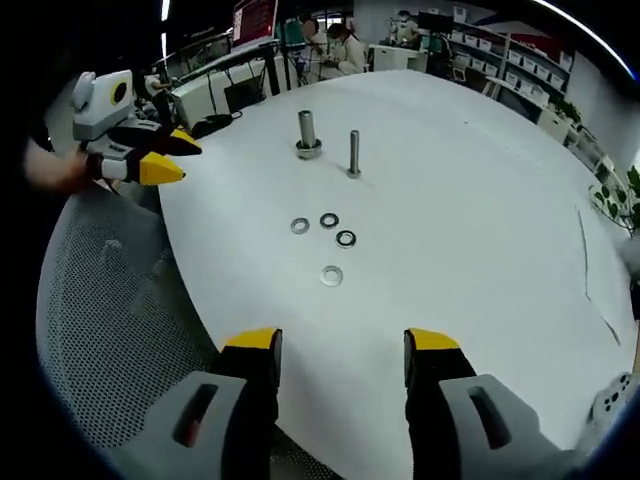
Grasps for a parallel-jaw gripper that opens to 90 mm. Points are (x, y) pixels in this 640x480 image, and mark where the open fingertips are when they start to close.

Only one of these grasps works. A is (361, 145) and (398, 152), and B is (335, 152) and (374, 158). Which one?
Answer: B

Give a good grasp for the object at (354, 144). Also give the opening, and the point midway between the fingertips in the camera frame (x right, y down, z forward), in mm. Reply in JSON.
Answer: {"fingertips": [[336, 152], [373, 156]], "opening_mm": 43, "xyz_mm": [25, -97, 228]}

